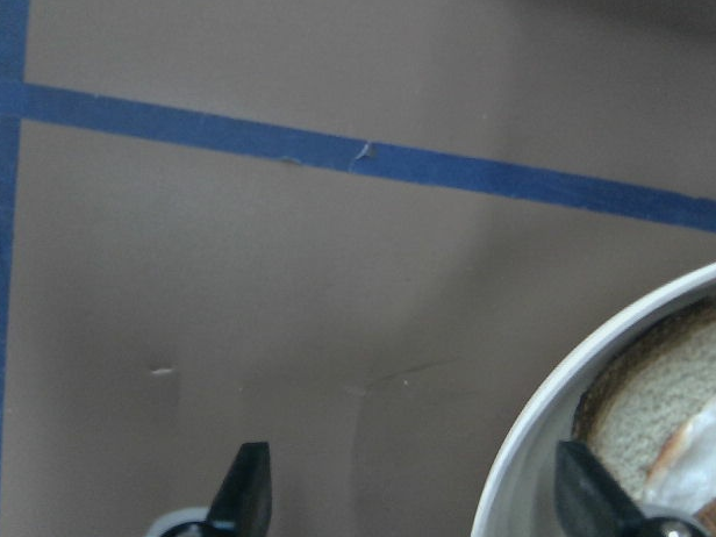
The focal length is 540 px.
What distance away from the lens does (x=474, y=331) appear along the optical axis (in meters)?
0.169

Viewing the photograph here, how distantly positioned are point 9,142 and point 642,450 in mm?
202

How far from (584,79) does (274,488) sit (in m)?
0.159

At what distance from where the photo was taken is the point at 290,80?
0.153m

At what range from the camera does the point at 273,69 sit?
0.152 meters

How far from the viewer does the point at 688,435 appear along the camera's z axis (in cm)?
15.3

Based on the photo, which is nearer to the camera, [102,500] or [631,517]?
[631,517]

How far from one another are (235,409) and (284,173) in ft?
0.247

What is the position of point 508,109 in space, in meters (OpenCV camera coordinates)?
(0.044, -0.046, 0.157)

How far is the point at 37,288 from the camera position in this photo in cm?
16.0

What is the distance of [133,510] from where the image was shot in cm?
17.5

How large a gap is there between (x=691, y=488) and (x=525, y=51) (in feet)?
0.444

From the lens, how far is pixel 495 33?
0.501 feet

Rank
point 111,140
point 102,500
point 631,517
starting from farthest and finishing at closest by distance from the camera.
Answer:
1. point 102,500
2. point 111,140
3. point 631,517

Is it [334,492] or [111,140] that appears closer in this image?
[111,140]

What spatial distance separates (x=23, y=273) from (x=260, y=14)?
0.332 feet

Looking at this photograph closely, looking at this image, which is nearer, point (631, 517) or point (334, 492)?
point (631, 517)

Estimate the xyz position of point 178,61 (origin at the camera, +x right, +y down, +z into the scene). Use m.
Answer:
(-0.050, -0.057, 0.150)

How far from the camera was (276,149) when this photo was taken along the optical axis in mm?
156

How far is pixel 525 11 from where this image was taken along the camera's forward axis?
0.152 m

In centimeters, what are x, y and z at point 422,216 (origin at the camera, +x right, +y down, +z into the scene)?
(1.9, -1.6, 16.1)

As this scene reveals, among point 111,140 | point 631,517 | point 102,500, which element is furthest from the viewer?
point 102,500

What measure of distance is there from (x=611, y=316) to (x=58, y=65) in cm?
17.9
